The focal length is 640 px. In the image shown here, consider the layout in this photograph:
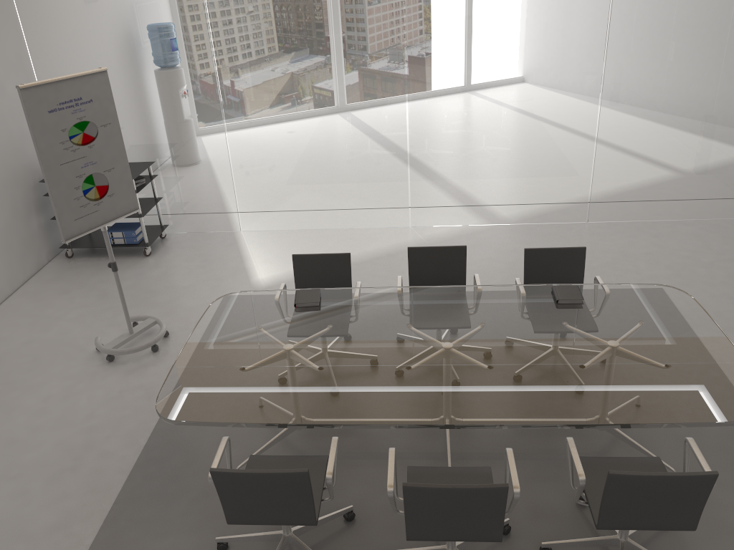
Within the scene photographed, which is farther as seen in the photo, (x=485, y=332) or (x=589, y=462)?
(x=485, y=332)

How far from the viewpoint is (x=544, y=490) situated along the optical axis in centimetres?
351

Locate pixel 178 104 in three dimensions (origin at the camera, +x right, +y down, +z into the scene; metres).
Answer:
(-1.92, -1.74, 6.47)

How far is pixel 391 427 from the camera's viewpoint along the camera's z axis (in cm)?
299

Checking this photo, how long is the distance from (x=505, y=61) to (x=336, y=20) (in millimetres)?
1655

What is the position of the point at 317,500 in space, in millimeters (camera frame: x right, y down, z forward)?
(-230, 1057, 2982)

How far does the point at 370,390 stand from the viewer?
10.6 ft

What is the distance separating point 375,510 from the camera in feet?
11.3

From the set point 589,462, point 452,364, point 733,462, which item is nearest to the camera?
point 589,462

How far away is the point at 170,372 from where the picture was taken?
3.47 m

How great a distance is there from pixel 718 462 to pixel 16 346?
5120mm

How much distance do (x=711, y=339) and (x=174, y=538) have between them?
3075 mm

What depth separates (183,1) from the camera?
6.01 metres

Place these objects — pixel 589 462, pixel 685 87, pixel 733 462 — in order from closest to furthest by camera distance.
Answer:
pixel 589 462 < pixel 733 462 < pixel 685 87

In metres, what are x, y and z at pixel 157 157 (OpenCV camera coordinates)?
(-2.23, -1.24, 6.75)

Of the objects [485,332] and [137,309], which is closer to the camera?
[485,332]

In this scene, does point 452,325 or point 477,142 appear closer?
point 452,325

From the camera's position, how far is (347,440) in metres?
3.96

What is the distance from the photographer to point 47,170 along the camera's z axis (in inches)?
164

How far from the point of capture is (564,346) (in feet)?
11.4

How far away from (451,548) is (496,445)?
3.06ft

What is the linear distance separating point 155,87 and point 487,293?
4252 mm

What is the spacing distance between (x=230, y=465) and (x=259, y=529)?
50 centimetres
